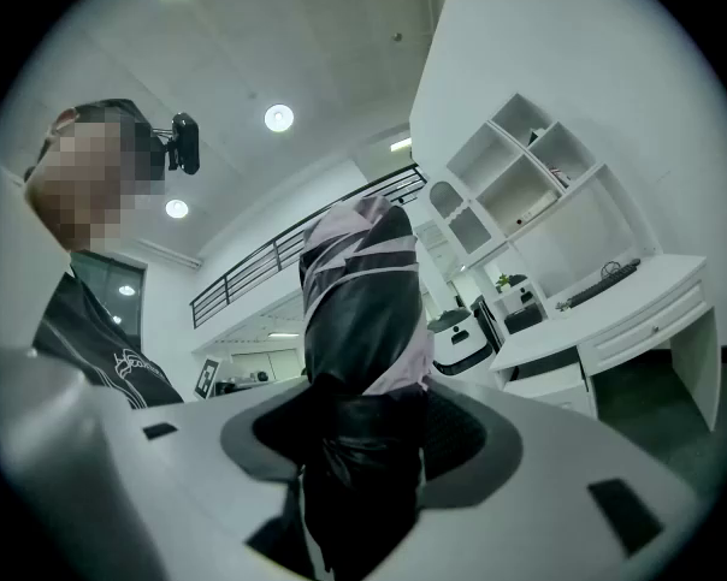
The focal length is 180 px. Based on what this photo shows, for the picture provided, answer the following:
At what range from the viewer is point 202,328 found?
312.9 cm

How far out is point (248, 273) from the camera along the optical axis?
3310 millimetres

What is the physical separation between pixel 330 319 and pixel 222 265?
15.586ft

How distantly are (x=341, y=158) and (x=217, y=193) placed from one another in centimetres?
286.7

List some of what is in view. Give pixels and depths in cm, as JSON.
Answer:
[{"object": "umbrella", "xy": [360, 301], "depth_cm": 8.9}]

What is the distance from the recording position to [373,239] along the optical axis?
3.83 inches

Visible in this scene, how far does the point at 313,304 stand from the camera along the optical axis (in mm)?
95

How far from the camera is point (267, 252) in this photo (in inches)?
130.45

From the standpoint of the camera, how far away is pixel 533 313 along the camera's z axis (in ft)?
2.525

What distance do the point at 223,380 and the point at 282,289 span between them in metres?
2.908

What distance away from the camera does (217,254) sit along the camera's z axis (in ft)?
12.072

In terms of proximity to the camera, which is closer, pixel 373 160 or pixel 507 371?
pixel 507 371

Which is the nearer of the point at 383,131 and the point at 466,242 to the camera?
the point at 466,242

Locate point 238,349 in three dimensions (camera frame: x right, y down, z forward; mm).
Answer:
(-3450, 1628, 4359)

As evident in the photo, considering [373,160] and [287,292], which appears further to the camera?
[373,160]

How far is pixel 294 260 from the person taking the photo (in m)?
3.126

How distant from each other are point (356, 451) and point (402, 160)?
213.15 inches

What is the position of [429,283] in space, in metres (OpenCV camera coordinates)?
(0.855, -0.094, 2.277)
